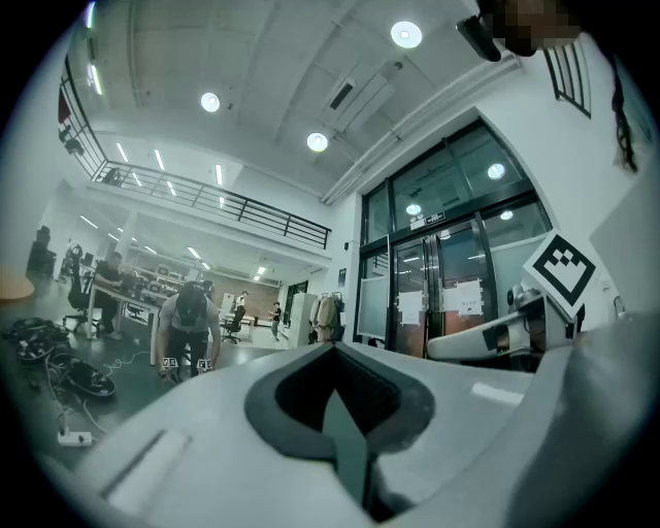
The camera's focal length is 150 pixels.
lens-to-point at (x=300, y=321) distance ... 405 centimetres
the point at (x=231, y=332) vs the point at (x=448, y=194) nearer ... The point at (x=448, y=194)
estimated depth of the point at (x=197, y=204) ... 304 centimetres
the point at (x=351, y=232) camera range ... 378 centimetres
the point at (x=323, y=292) z distance from camera ... 424 centimetres
